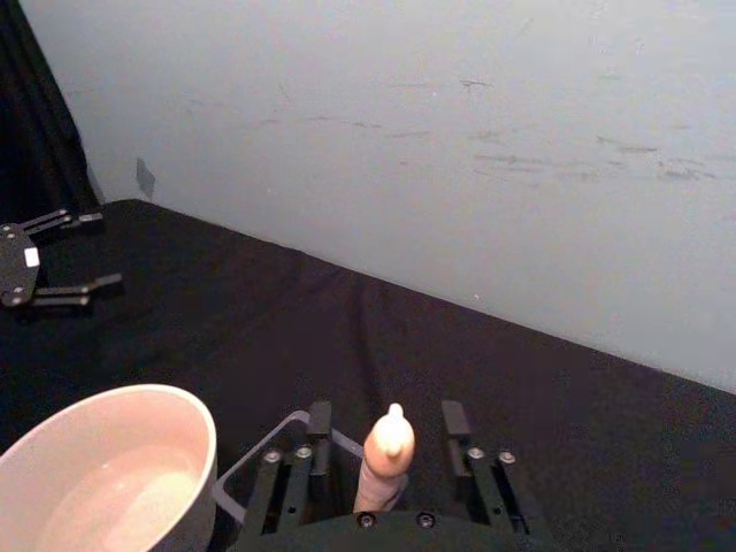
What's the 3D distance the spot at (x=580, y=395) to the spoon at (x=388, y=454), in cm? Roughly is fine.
That's roughly 27 cm.
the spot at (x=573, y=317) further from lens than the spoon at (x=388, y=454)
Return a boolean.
true
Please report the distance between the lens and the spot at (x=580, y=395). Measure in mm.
It's roughly 359 mm from the lens.
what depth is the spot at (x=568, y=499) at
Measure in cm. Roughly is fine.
Its depth is about 29 cm.
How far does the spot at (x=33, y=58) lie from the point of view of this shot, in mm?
It's about 784 mm away.
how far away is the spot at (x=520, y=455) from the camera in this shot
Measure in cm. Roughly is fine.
Roughly 32 cm.
